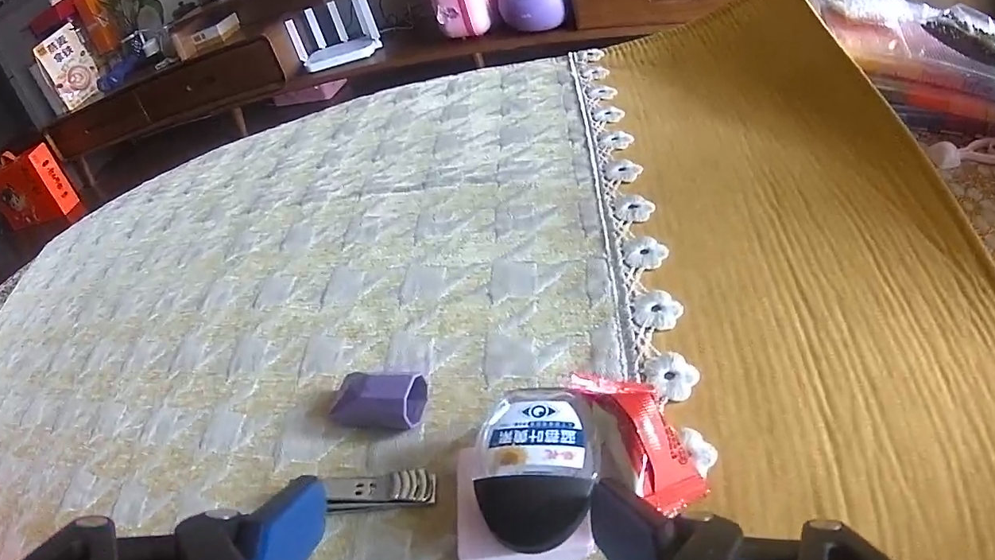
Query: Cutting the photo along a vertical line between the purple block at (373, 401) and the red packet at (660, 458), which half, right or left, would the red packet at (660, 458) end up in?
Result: Right.
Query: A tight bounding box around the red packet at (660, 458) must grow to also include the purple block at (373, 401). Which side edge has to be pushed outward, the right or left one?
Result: Left.
